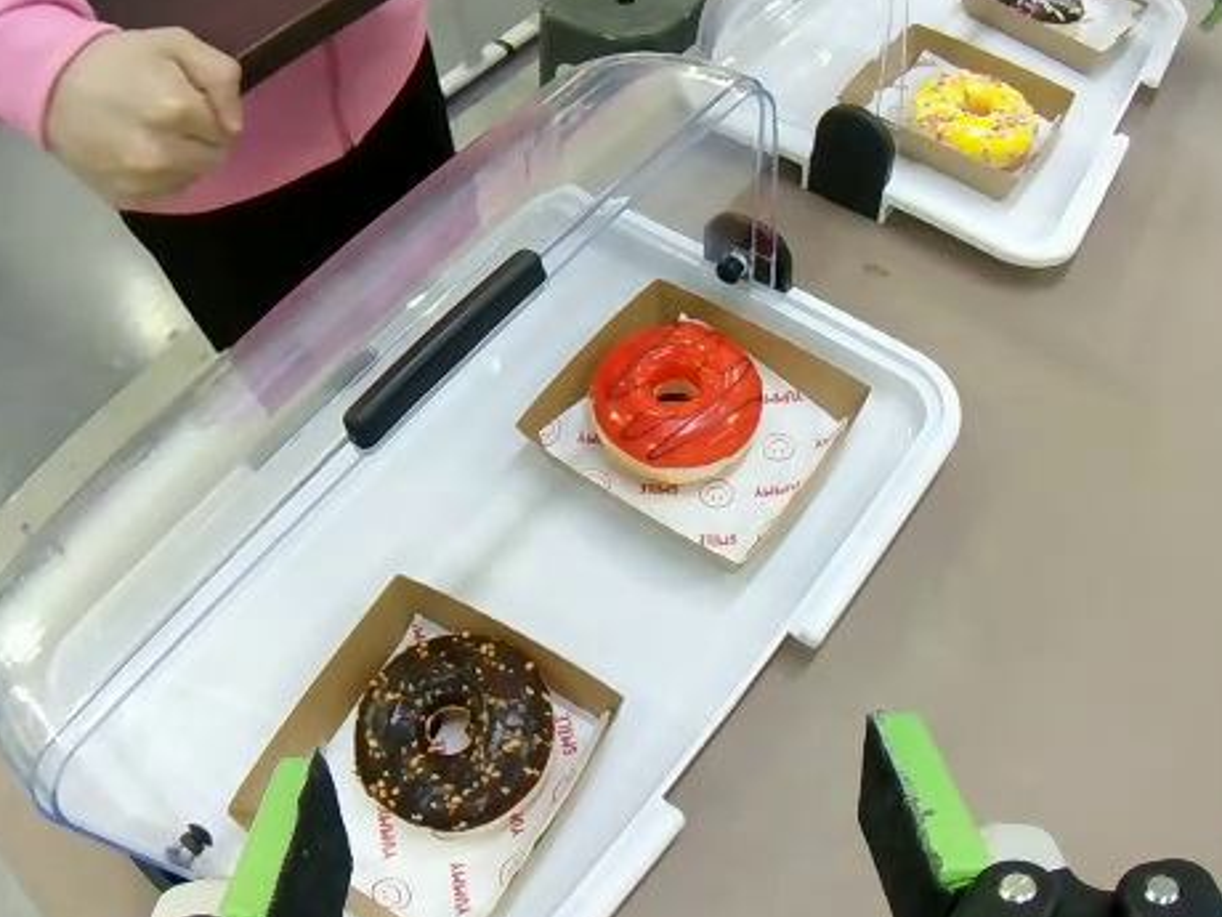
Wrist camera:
Input: If the arm picks up the chocolate donut located at [466, 673] and sets it down on the yellow donut located at [976, 115], is its sideways motion in the image leftward?
Output: No
Input: Plotting raw top-origin pixel (x, y) centers on a standard y-up chart, which point sits nearer the chart's top, the red-glazed donut located at [678, 394] or the yellow donut located at [976, 115]?
Output: The red-glazed donut
Input: An arrow in the image starts at the chocolate donut located at [466, 673] and ends at the yellow donut located at [976, 115]. Ignoring vertical movement, which way does it point, left or right?
Output: Right
